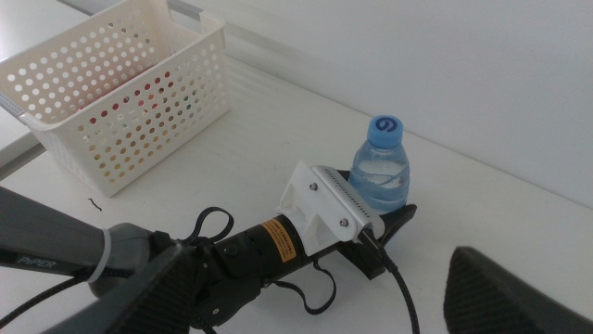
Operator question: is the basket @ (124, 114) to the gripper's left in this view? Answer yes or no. yes
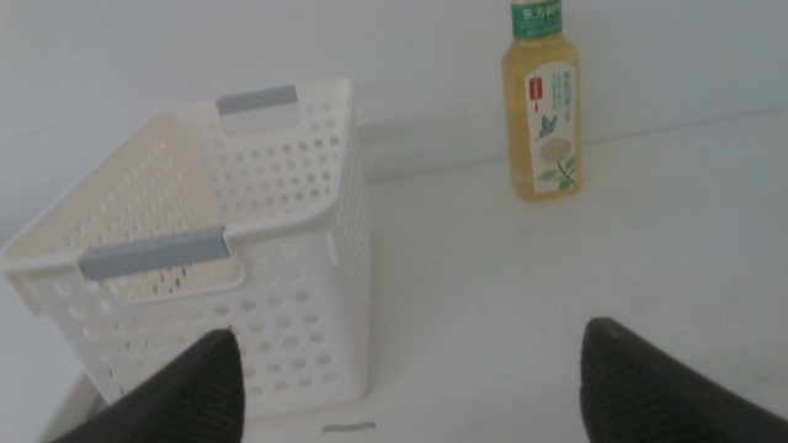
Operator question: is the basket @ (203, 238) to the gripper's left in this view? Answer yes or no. yes
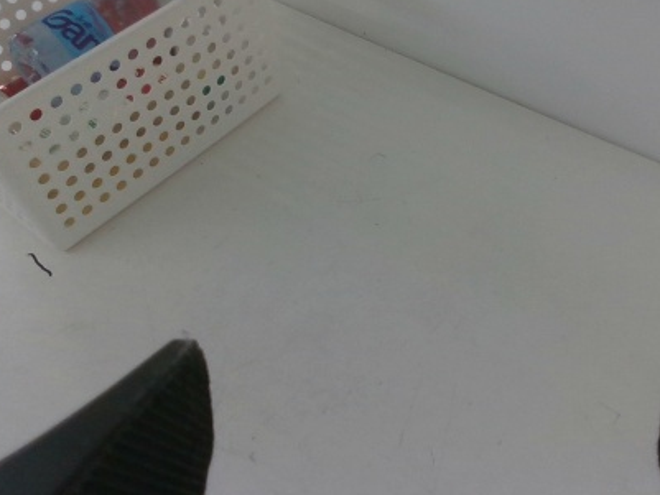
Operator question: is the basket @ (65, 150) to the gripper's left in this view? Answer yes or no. yes
